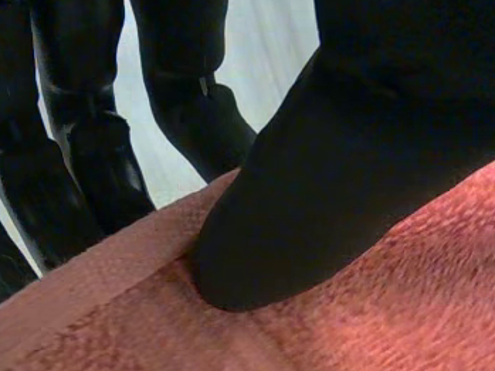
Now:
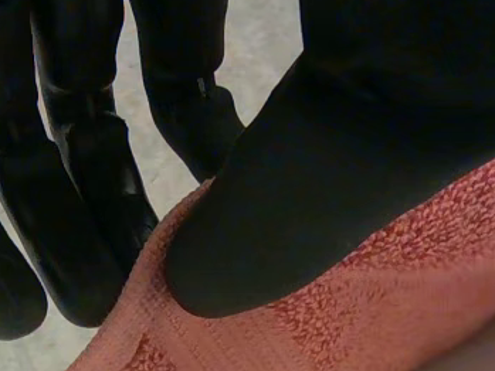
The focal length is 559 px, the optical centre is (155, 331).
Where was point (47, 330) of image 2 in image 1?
out of view
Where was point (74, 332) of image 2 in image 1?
out of view
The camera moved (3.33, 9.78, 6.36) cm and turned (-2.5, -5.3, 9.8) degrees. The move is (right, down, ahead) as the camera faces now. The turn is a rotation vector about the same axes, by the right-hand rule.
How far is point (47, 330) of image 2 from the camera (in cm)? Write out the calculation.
In image 1: out of view, so can't triangulate
Depth by eye ≈ 64.1 cm
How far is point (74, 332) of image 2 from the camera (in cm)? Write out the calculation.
In image 1: out of view, so can't triangulate
Depth by eye ≈ 64.2 cm
